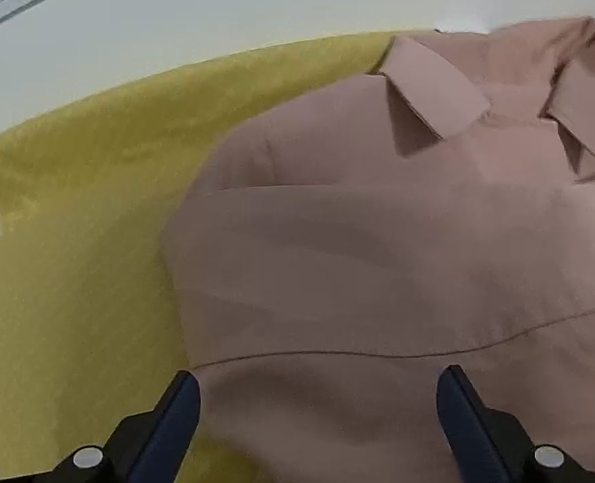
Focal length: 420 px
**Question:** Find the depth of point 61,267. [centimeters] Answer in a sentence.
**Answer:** The distance between the lens and point 61,267 is 21.5 centimetres.

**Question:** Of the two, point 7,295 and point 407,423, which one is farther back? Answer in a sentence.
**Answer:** Between point 7,295 and point 407,423, the object deeper in the scene is point 7,295.

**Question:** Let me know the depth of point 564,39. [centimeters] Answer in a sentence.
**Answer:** In this image, the depth of point 564,39 is roughly 26.0 centimetres.

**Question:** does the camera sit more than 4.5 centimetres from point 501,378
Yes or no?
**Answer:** yes

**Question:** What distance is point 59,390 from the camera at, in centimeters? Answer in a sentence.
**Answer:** Point 59,390 sits 16.4 centimetres from the camera.

